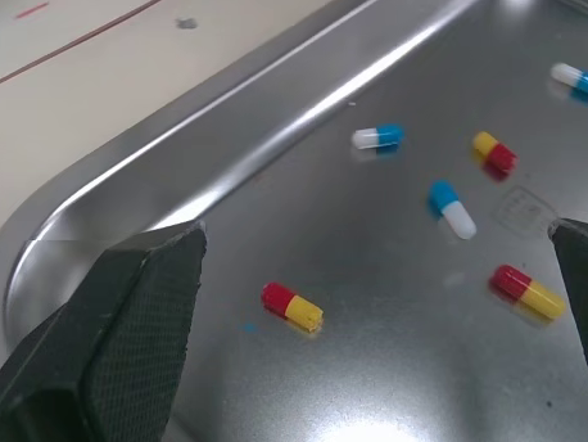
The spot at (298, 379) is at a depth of 14.6 centimetres.
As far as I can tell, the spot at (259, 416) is 14.1 centimetres from the camera.
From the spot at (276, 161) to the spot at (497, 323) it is 9.4 centimetres.
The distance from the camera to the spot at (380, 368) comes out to 14.6 centimetres.
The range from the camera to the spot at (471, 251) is 16.5 centimetres.
